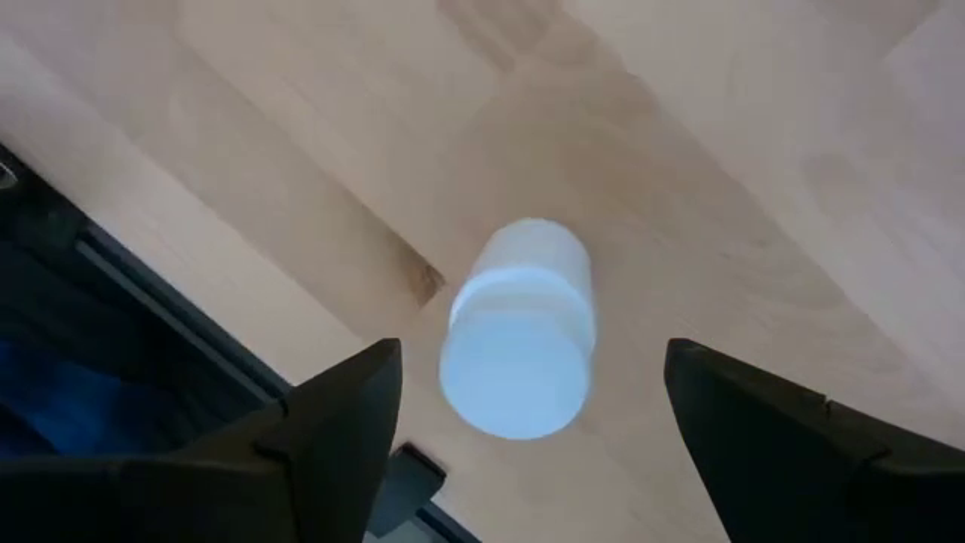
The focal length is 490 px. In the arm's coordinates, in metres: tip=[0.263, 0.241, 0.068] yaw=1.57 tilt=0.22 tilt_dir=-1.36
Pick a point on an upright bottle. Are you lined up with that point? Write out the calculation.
Upright bottle: at (520, 346)
Spot straight below the gripper: (534, 345)
Error right in the image ≈ -0.003 m
Error up in the image ≈ -0.001 m
Image right, in the arm's axes = (cos(yaw), sin(yaw)) = (cos(1.57), sin(1.57)) = (0.001, 1.000)
Image up, in the arm's axes = (-sin(yaw), cos(yaw)) = (-1.000, 0.001)
Move = error right × image right + error up × image up = -0.003 × (0.001, 1.000) + (-0.001) × (-1.000, 0.001) = (0.001, -0.003) m
Target = tip + move = (0.263, 0.241) + (0.001, -0.003) = (0.264, 0.238) m
Length of the move = √(0.001² + (-0.003)²) = 0.003 m
Lined up (within 0.02 m)? 0.003 < 0.02, so yes
